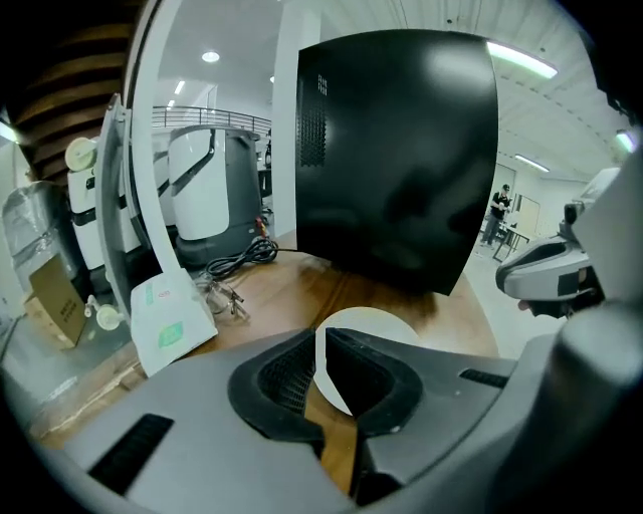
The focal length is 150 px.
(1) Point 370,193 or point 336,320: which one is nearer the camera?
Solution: Point 336,320
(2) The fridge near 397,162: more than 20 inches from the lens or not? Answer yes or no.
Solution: No
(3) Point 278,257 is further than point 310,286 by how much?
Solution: About 3.8 inches
